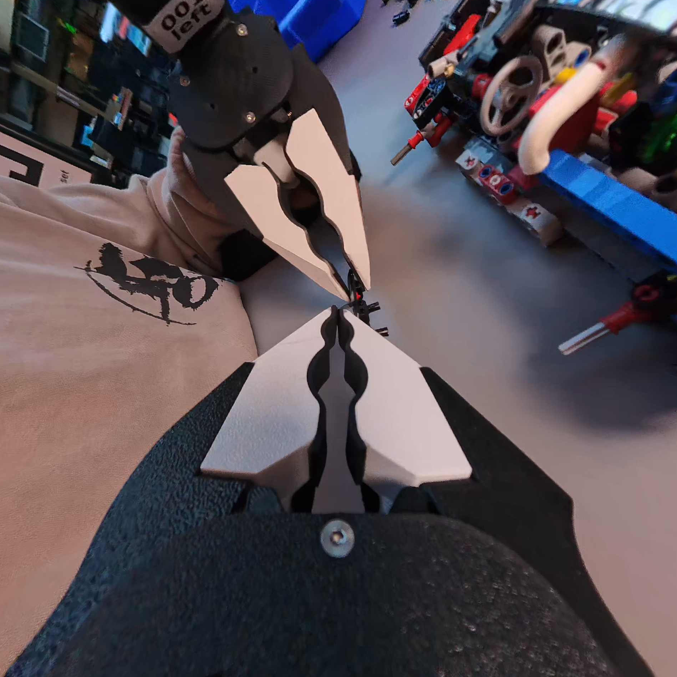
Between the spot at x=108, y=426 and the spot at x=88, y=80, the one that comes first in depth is the spot at x=108, y=426.
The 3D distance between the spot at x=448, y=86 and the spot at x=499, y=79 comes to 8 cm.
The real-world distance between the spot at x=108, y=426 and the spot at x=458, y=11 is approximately 33 cm.
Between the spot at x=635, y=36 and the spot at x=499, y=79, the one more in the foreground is the spot at x=635, y=36.
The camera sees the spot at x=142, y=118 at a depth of 361 cm.
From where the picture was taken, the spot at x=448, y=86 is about 16 cm away.
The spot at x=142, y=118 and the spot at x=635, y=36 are 511 cm apart.
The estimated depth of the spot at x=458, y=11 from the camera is 16 cm.
